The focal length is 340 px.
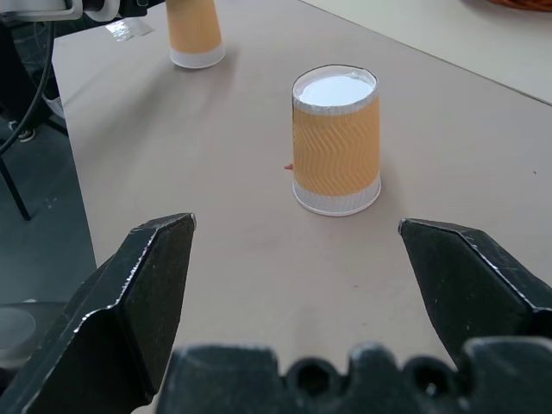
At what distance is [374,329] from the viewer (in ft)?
0.626

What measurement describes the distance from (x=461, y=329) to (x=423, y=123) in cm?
26.3

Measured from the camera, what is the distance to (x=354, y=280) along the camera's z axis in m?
0.213

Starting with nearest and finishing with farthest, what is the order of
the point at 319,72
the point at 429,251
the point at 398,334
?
the point at 429,251, the point at 398,334, the point at 319,72

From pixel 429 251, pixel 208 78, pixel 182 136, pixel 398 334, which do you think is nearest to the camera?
pixel 429 251

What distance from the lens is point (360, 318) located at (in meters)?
0.196

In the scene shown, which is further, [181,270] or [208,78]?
[208,78]

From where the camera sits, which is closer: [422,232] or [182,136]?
[422,232]

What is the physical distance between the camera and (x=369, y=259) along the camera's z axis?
0.221 meters

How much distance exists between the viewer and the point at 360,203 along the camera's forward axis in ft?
0.794

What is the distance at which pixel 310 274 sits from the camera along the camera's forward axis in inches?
8.67

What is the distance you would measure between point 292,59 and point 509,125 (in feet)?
0.808

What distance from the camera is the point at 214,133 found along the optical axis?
34.0 centimetres

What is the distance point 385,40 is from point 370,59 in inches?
1.94

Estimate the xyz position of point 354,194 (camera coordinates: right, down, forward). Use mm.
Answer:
(56, -6, 234)

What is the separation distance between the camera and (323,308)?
8.02 inches

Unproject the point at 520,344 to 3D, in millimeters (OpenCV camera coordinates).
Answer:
(37, 21, 51)

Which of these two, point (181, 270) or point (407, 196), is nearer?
point (181, 270)

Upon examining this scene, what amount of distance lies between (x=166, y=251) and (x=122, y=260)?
1.2cm

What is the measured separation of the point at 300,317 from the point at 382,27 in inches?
16.08

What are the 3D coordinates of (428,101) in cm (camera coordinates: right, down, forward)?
(14.7, -9.6, 32.3)

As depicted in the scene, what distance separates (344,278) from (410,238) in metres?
0.121

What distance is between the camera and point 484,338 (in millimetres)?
67
